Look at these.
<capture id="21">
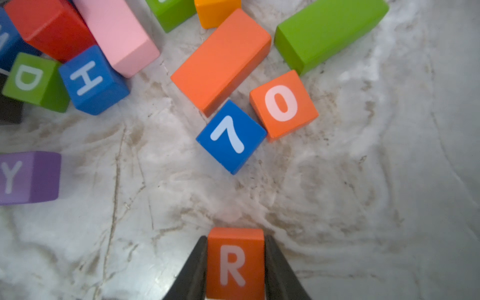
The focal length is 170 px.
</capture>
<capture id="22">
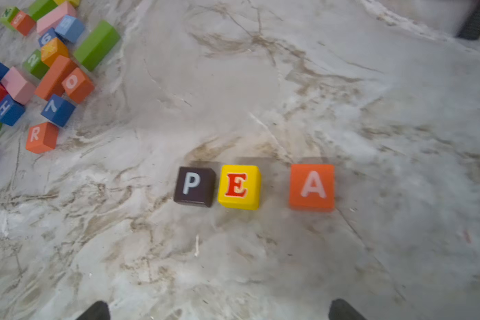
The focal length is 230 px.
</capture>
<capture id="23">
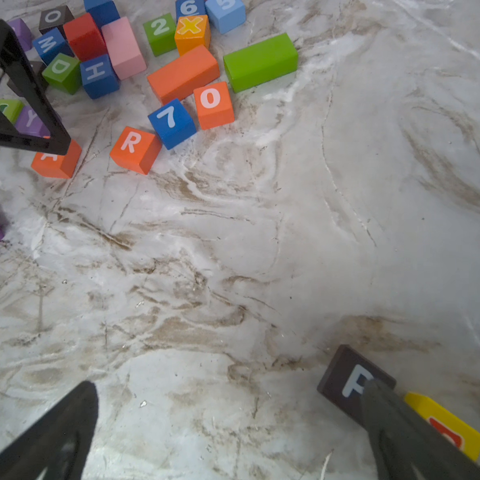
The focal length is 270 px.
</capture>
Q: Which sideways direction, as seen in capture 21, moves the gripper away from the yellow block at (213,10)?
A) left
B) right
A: B) right
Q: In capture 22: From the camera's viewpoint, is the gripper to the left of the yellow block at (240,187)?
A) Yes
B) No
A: A) Yes
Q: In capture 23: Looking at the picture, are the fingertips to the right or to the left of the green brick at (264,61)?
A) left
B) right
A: A) left
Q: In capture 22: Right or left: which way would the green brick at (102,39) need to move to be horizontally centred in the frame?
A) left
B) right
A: B) right
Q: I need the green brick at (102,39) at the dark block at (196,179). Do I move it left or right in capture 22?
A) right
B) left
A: A) right
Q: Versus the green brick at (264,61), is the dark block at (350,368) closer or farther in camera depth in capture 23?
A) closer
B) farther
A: A) closer
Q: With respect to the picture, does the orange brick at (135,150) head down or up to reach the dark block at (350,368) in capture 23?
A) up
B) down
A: B) down
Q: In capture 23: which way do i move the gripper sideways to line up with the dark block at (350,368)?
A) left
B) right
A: B) right
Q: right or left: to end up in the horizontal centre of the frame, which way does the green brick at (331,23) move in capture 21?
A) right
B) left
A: B) left
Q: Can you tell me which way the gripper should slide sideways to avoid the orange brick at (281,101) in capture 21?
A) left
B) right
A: A) left
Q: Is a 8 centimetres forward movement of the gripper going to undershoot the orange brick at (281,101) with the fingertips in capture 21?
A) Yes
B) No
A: B) No
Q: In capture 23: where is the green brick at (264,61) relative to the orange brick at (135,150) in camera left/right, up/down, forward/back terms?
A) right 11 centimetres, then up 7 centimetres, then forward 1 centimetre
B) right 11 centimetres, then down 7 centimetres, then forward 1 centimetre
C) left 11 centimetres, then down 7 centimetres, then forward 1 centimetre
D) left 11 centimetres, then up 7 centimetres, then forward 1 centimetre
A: A) right 11 centimetres, then up 7 centimetres, then forward 1 centimetre
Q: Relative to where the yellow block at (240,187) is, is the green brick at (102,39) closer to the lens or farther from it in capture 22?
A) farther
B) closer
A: A) farther
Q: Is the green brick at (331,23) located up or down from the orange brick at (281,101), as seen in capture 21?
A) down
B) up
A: B) up
